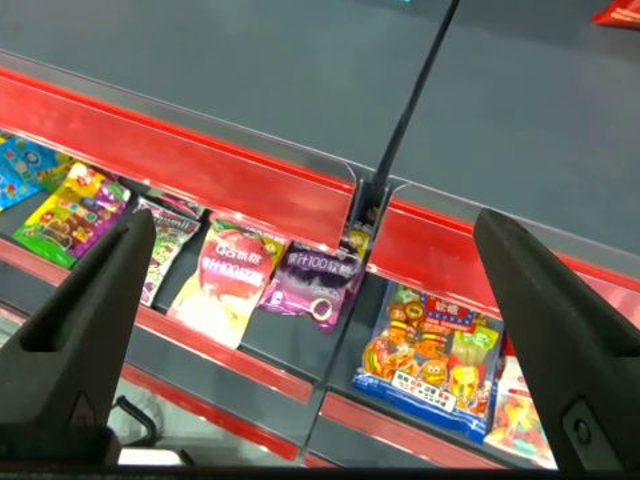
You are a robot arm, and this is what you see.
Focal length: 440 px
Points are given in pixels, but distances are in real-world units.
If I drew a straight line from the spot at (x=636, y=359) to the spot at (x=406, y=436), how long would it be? 53.1 centimeters
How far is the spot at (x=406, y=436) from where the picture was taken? 55.5 centimeters
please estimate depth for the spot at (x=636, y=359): 7.8 centimeters
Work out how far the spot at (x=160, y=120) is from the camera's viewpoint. 22.2 centimeters
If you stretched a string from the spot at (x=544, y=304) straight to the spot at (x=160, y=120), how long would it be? 19.8 centimeters
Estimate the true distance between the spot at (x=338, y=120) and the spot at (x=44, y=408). 18.8 centimeters
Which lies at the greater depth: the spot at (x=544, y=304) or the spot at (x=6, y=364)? the spot at (x=544, y=304)
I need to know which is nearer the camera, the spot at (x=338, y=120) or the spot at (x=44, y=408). the spot at (x=44, y=408)
